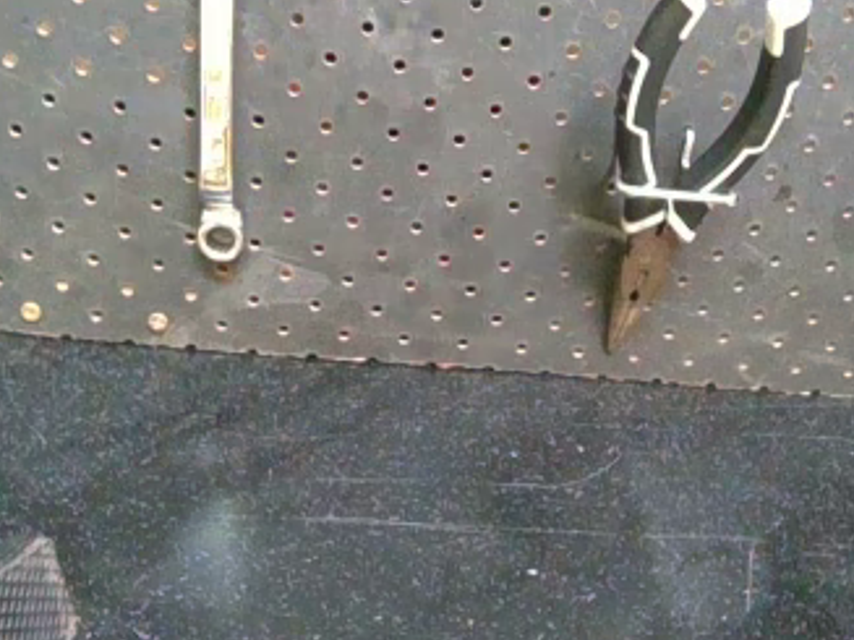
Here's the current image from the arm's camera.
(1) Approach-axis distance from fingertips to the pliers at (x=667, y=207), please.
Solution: Roughly 22.6 centimetres ahead of the tips.
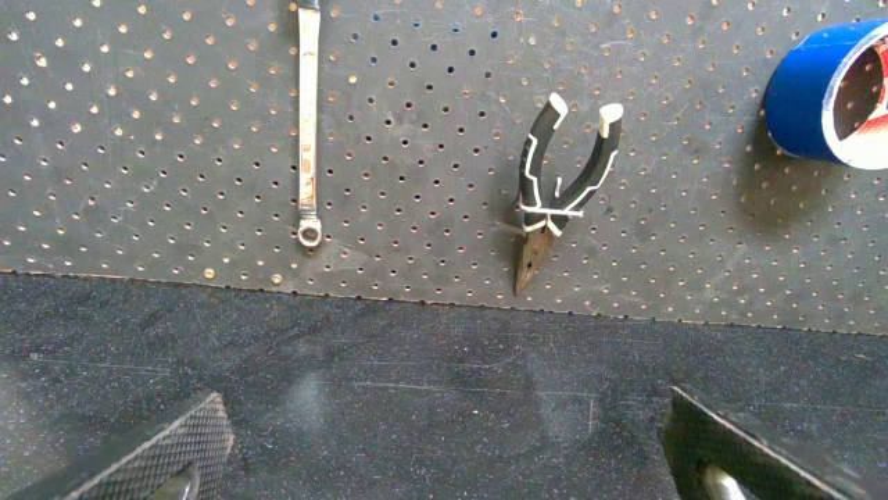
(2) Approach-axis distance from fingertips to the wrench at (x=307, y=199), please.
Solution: Roughly 23.4 centimetres ahead of the tips.
